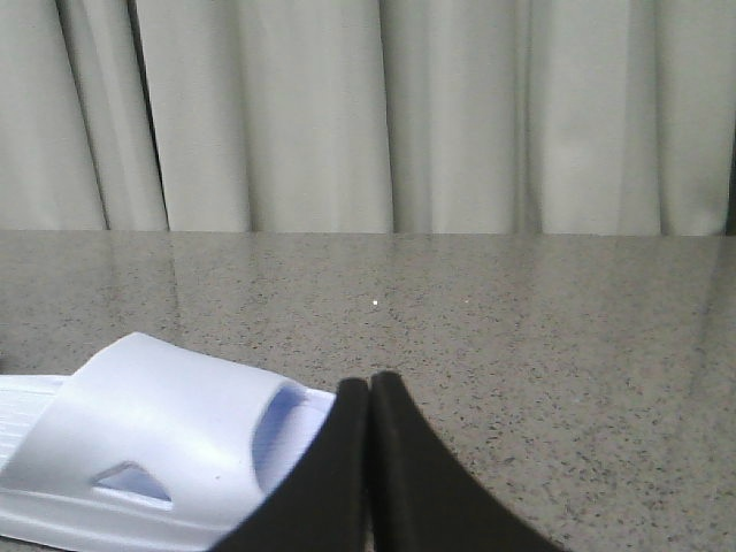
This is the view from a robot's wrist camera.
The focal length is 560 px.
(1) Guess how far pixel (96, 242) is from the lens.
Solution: Roughly 625 mm.
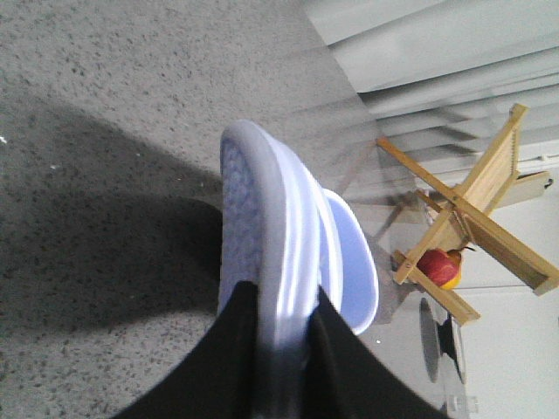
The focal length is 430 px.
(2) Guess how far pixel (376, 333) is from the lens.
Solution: Roughly 663 mm.
